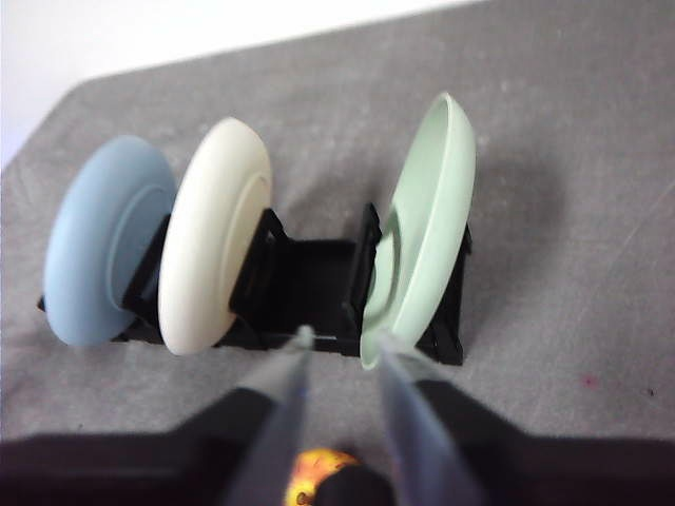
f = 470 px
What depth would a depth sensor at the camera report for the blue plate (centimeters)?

39.8 cm

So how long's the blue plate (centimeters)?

18.7 cm

